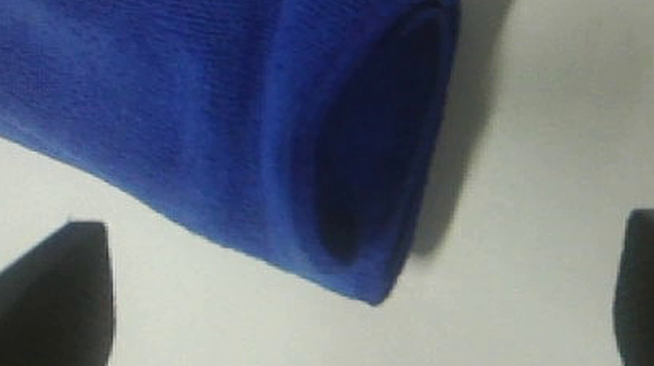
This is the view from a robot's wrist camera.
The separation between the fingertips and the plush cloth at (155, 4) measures 72mm.
